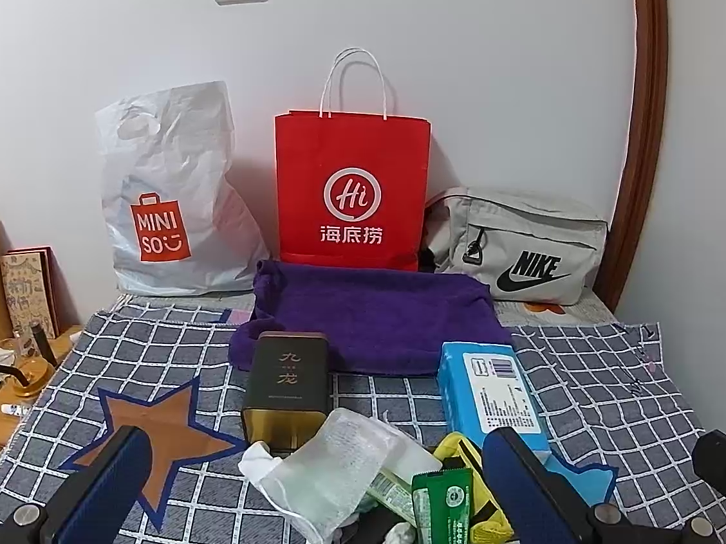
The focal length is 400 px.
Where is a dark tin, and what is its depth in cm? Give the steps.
Pixel: (289, 385)
Endpoints: (245, 390), (329, 396)
Size in the image = √((329 - 245)² + (396 - 390)²) = 84 px
Actual size ≈ 7.8 cm
Distance = focal length × actual size / size in the image = 400 × 7.8 / 84 = 37.1 cm
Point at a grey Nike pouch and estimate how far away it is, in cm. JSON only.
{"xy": [518, 244], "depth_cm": 57.7}
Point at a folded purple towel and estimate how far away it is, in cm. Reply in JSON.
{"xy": [370, 321], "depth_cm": 55.8}
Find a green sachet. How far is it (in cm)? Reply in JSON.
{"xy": [444, 539], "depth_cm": 25.4}
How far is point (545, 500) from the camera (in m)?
0.071
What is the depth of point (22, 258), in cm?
71.9
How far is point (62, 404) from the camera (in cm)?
39.0
